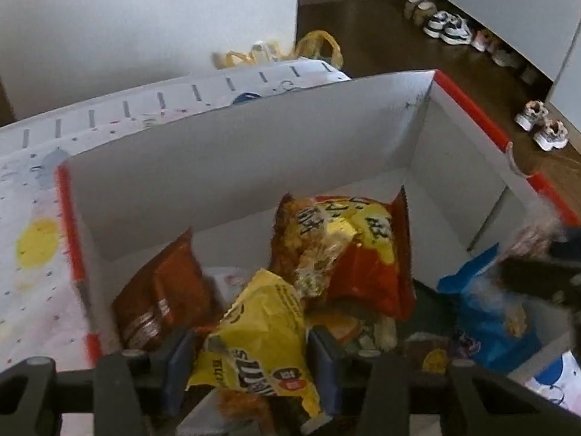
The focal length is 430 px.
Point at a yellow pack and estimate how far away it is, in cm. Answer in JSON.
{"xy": [255, 353], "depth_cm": 13.4}
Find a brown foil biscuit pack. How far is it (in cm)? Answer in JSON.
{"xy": [168, 295], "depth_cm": 23.7}
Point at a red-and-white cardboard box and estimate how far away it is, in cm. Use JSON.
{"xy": [216, 172], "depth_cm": 29.2}
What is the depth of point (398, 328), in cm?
27.1
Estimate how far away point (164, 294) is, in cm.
23.7
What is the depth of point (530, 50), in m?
1.520
